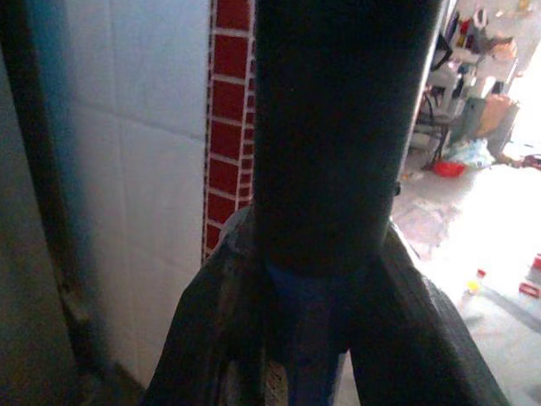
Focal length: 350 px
Can you tell how far the spot at pixel (104, 153) is from the camera (centimetres)? Format: JSON Answer: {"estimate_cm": 57.2}
does the spot at pixel (85, 386) sit further than 200 centimeters away from the lens
Format: JSON Answer: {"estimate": false}
The spot at pixel (318, 368) is how far from the spot at pixel (140, 79) (centimetres)? Format: JSON Answer: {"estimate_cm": 48.2}
the depth at the spot at pixel (86, 217) (centimetres)? Format: JSON Answer: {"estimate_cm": 67.4}
Guess how far the spot at pixel (140, 79) is from the lens. [centimetres] Format: JSON Answer: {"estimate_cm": 47.2}
